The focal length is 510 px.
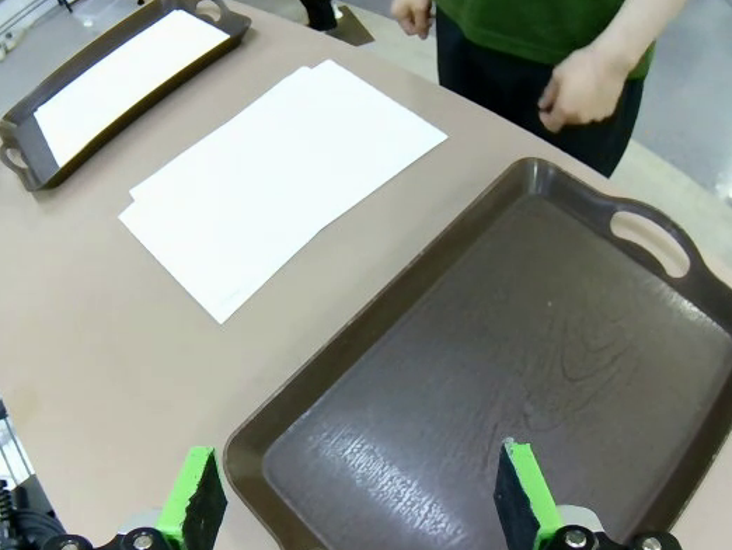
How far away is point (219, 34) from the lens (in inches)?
27.23

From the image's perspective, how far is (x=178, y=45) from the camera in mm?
696

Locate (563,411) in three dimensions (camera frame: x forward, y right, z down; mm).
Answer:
(354, 150, 102)

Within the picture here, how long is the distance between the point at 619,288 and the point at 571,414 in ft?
0.398

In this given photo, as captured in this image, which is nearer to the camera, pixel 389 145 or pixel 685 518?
pixel 685 518

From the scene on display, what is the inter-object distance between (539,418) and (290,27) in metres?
0.616

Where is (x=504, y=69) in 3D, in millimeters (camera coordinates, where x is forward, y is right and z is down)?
(695, 205, -307)

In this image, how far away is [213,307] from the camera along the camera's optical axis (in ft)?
1.476

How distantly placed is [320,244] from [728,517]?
1.410 feet

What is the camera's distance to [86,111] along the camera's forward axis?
25.68 inches

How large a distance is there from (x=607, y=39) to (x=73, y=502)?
71.4cm

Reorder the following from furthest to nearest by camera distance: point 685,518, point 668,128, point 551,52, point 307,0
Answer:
point 307,0
point 668,128
point 551,52
point 685,518

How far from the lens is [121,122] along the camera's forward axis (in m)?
0.597

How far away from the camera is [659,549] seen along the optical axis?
8.4cm

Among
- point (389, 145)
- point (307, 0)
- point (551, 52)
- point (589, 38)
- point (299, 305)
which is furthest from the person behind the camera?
point (307, 0)

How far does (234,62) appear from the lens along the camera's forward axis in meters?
0.649

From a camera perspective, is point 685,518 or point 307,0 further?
point 307,0

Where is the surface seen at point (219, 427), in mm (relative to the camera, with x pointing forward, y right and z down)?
(392, -121, 125)

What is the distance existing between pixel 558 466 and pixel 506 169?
260 mm

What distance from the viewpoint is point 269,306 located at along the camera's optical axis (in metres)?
0.443

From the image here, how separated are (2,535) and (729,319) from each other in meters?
0.830

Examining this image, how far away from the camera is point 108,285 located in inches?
19.08
